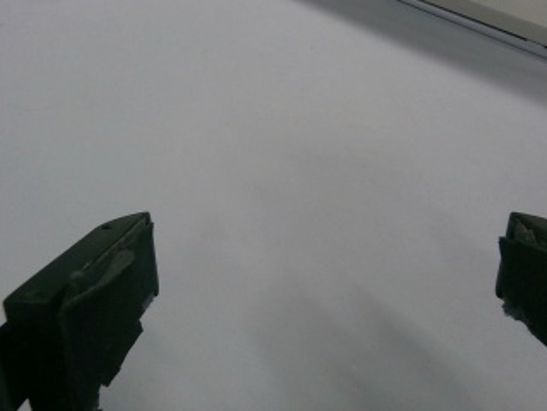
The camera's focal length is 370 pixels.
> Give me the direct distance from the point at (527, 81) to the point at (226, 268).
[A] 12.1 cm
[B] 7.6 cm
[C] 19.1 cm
C
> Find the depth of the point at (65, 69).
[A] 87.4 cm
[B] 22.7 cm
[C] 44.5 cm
B
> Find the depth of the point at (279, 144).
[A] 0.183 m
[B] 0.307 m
A
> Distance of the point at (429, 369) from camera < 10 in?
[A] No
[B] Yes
B
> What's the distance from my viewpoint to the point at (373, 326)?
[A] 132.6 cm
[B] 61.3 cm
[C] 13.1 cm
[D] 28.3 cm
C
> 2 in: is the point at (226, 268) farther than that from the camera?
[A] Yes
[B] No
A
